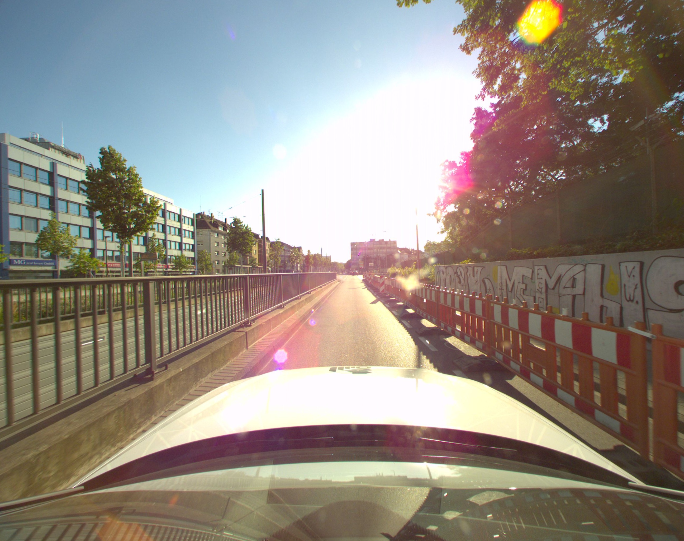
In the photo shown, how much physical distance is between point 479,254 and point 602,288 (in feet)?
29.6

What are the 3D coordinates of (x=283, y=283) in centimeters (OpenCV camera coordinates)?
(-194, 44, 780)

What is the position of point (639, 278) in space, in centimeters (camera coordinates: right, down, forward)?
(485, 15, 423)

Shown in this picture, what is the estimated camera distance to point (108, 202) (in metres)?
9.38

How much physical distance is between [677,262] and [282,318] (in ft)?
24.4

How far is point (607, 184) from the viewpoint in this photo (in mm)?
6583

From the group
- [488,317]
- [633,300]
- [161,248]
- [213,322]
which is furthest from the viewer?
[161,248]

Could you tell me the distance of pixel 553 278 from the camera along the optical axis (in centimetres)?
613

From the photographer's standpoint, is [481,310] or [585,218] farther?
[585,218]

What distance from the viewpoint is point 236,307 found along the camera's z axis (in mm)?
4634

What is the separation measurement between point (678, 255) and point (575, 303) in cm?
204

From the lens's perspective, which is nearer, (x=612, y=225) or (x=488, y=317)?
(x=488, y=317)

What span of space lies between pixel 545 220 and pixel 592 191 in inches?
68.5

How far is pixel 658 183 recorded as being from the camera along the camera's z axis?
17.9 ft

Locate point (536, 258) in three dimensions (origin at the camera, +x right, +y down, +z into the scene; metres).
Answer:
(4.94, -0.27, 6.65)

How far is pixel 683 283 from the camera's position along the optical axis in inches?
147

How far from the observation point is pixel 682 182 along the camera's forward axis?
16.6 ft

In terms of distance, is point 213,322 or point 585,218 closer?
point 213,322

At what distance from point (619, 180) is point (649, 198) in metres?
0.85

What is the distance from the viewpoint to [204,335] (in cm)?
357

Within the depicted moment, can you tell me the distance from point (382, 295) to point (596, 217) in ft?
32.0

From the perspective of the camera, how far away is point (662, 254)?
13.0 feet

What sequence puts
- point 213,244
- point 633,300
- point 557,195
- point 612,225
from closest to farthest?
point 633,300, point 612,225, point 557,195, point 213,244
